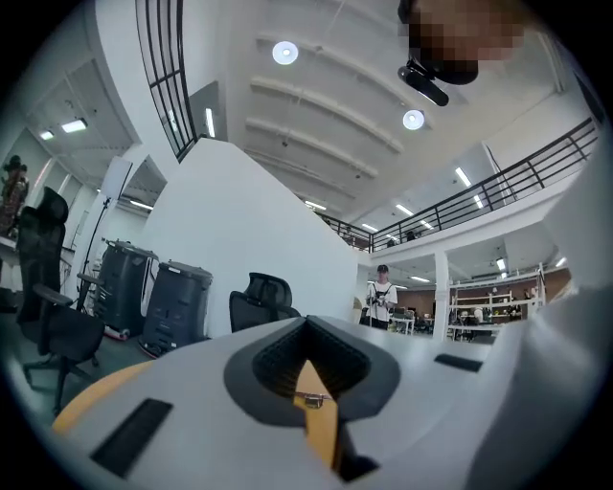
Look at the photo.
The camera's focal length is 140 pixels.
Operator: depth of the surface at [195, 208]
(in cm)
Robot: 212.1
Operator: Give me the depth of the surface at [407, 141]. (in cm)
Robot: 415.2
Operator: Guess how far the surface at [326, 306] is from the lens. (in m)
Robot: 2.575
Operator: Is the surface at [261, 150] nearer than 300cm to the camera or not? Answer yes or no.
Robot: no
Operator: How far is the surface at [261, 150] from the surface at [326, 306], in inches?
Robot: 262.9
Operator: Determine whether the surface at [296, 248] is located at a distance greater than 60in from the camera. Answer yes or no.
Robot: yes
